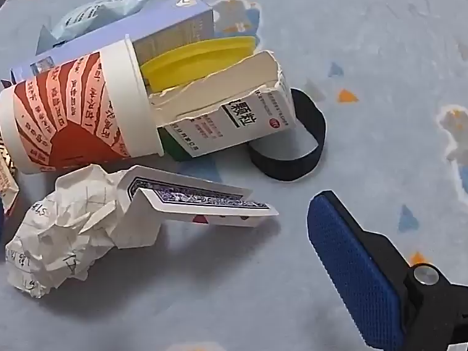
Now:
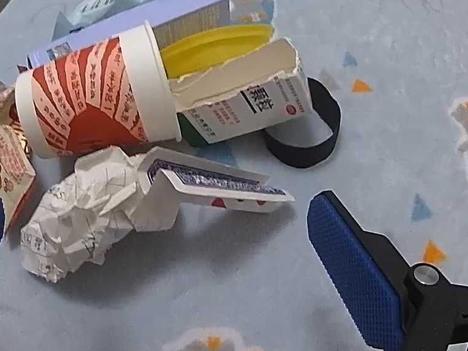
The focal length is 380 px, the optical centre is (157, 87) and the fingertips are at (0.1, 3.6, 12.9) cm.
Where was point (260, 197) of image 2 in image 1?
[242, 212]
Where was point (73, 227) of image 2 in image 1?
[53, 245]
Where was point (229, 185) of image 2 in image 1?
[210, 202]
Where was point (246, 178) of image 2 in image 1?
[228, 193]
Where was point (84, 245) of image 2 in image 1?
[65, 262]
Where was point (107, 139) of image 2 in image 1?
[89, 156]
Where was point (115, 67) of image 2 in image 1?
[95, 83]
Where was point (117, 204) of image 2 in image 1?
[97, 222]
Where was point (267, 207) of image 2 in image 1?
[250, 222]
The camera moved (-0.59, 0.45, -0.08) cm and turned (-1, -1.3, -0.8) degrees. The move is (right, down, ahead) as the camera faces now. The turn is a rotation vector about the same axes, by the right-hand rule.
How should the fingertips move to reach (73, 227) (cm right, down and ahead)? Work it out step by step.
In image 1: (53, 245)
Lens distortion: too large to triangulate
Estimated depth ≈ 14.9 cm
Right of the camera ≈ -3.5 cm
Down from the camera ≈ 5.9 cm
Offset = (right, down, depth) − fingertips = (-3.5, 5.9, 14.9) − (0.1, 3.6, 12.9) = (-3.6, 2.3, 2.0) cm
Between the fingers? no
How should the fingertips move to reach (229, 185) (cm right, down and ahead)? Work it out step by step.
In image 1: (210, 202)
Lens distortion: small
With the camera's turn undone = (210, 202) rotated by (1, 1.3, 0.8) degrees = (217, 196)
Shift in x = 217 − 229 = -12 px
Pixels from centre = 217 − 157 = 60 px
Depth = (focal length × move right − pixels from centre × move ahead) / shift = (380 × (-0.59) − 60 × (-0.08)) / (-12) = (-224.2 − (-4.8)) / (-12) = -219.4 / (-12) = 18.3 cm
Right of the camera ≈ 3.6 cm
Down from the camera ≈ 4.9 cm
Offset = (right, down, depth) − fingertips = (3.6, 4.9, 18.3) − (0.1, 3.6, 12.9) = (3.5, 1.3, 5.4) cm
Between the fingers? no
